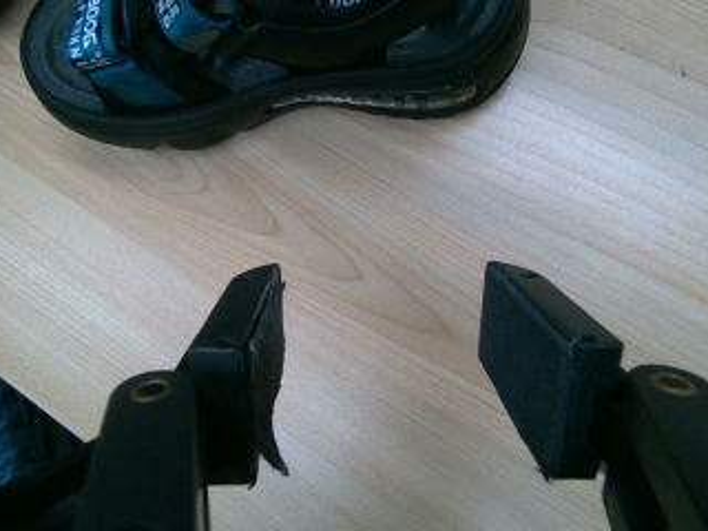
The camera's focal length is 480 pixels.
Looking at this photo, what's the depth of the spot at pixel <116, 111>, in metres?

0.179 metres

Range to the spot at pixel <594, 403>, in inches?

2.9 inches

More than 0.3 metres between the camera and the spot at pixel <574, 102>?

no

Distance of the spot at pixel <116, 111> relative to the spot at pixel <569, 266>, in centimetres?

18.1 centimetres

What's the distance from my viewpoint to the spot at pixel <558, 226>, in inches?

7.2 inches

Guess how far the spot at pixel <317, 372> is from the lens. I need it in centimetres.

18.9 centimetres

